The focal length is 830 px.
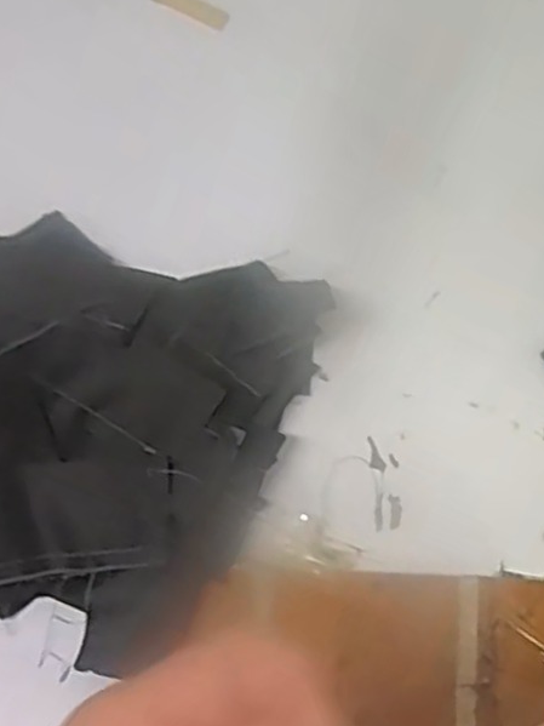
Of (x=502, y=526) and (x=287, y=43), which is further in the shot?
(x=287, y=43)

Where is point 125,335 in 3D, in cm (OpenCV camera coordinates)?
(-7.1, -1.0, 45.3)

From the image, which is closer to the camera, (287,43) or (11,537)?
(11,537)

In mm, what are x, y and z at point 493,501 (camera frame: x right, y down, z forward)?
(116, 72, 418)

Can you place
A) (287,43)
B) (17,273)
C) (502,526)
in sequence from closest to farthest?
(502,526) → (17,273) → (287,43)

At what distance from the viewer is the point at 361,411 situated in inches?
17.64

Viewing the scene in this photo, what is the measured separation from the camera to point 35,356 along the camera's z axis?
0.459 metres

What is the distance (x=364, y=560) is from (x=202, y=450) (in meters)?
0.098

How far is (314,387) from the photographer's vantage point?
455 millimetres

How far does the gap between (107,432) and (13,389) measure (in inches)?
2.14

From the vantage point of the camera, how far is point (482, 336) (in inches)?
18.15

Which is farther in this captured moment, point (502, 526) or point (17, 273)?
point (17, 273)

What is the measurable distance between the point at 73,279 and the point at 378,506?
0.196 meters

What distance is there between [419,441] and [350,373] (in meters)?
0.053

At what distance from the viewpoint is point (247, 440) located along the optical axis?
0.431 meters

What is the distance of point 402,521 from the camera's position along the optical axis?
419 mm

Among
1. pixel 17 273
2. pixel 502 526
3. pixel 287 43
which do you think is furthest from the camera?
pixel 287 43

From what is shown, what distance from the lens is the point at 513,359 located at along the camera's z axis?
45.2cm

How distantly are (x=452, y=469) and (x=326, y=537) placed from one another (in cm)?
7.6

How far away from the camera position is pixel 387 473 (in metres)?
0.432

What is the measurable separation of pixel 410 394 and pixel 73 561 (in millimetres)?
191

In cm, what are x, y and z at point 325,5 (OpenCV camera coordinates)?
(4.0, -21.8, 58.2)

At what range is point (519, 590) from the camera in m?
0.384
